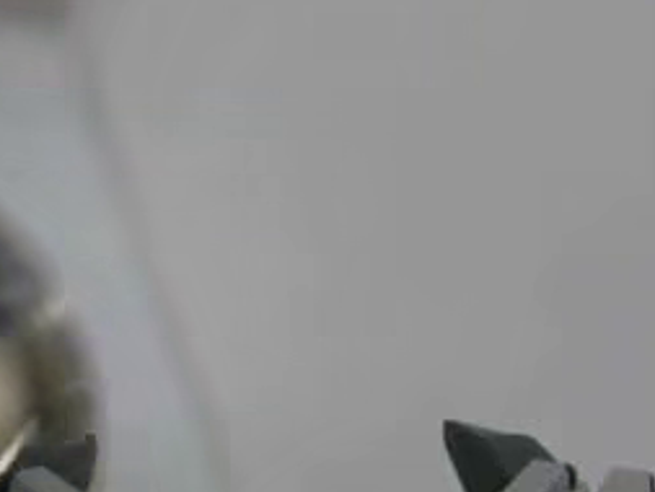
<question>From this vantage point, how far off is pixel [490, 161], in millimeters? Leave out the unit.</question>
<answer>479</answer>
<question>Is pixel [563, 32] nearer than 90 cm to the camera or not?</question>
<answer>yes</answer>
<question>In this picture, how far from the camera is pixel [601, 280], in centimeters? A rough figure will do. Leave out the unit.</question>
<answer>42</answer>
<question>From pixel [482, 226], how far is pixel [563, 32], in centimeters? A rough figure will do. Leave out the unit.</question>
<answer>11</answer>
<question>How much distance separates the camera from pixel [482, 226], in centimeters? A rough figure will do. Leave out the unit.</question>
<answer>48</answer>
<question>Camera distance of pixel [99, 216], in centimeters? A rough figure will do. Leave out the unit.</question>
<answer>77</answer>
